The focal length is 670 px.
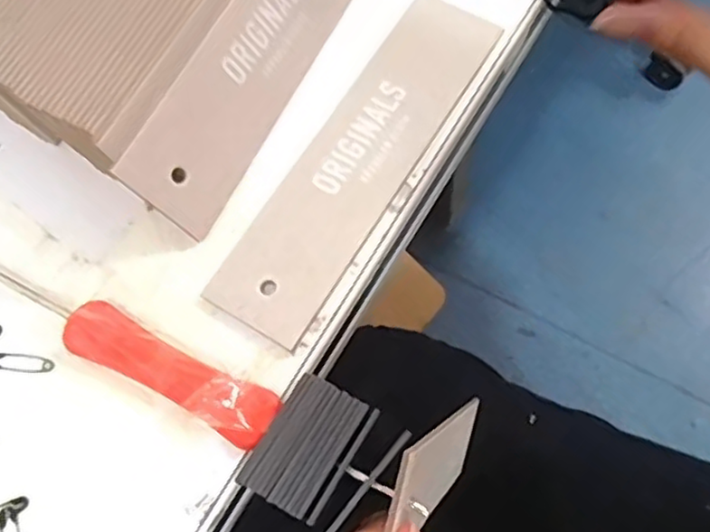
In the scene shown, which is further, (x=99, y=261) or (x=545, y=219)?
(x=545, y=219)

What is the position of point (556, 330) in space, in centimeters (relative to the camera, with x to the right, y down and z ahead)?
(29.4, 9.4, 96.2)

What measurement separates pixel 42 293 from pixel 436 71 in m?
0.14

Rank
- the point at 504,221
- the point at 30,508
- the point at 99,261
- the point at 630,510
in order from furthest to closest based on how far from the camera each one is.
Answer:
1. the point at 504,221
2. the point at 630,510
3. the point at 99,261
4. the point at 30,508

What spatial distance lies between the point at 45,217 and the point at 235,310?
69 millimetres

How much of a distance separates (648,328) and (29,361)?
929mm

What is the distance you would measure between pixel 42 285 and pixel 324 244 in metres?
0.08

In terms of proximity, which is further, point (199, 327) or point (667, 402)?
point (667, 402)

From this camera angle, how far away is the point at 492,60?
0.22 meters

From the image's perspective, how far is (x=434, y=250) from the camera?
3.273 ft

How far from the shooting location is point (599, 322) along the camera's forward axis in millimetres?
965

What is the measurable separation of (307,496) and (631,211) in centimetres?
93.8

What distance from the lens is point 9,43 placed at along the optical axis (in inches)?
7.81

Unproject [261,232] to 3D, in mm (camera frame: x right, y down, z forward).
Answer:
(-27, -10, 198)

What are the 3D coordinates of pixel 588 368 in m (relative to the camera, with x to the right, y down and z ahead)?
(0.333, 0.147, 0.938)

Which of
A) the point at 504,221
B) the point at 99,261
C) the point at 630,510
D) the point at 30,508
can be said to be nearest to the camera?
the point at 30,508

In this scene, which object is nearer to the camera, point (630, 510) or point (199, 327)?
point (199, 327)

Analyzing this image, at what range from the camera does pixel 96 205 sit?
210 millimetres

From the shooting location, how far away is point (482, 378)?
514 mm

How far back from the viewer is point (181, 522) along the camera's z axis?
0.17m

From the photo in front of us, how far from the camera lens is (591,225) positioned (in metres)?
1.00

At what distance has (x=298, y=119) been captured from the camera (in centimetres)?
21.6

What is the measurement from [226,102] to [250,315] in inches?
2.55
